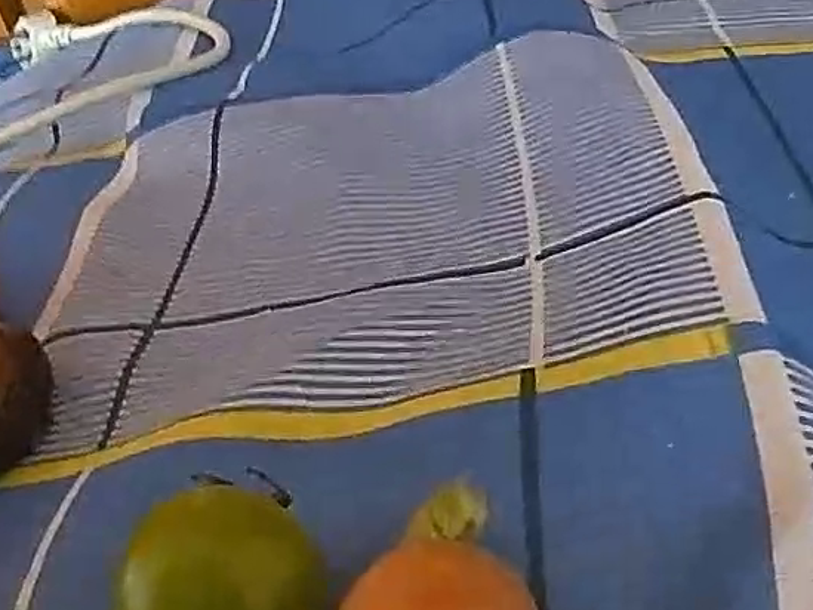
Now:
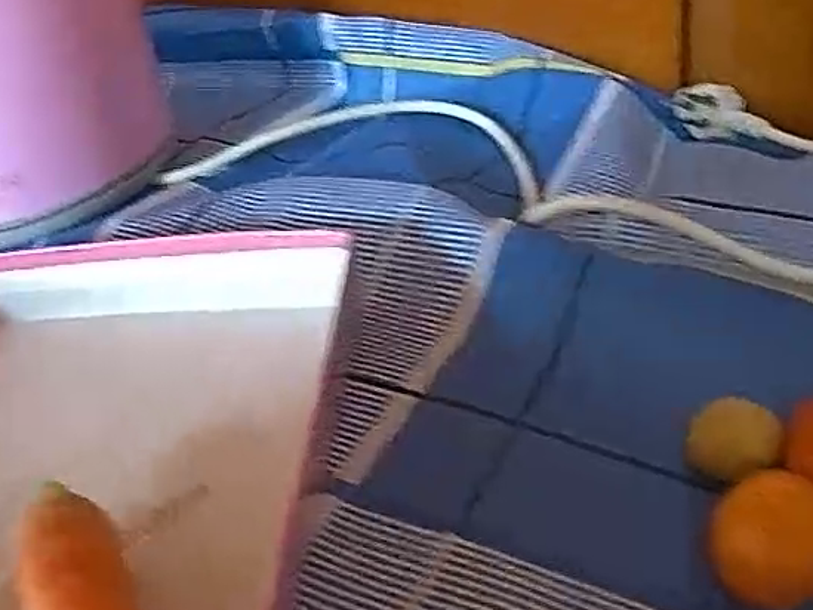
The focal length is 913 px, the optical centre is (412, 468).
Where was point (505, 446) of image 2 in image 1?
out of view
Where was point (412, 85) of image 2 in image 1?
out of view
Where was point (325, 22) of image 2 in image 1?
out of view
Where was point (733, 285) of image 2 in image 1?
out of view
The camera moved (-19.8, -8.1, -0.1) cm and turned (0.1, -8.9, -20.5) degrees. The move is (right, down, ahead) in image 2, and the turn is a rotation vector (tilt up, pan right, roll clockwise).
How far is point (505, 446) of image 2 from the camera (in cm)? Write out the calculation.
In image 1: out of view, so can't triangulate
Estimated depth ≈ 27.4 cm
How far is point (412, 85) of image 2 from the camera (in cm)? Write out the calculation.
In image 1: out of view, so can't triangulate
Estimated depth ≈ 47.1 cm
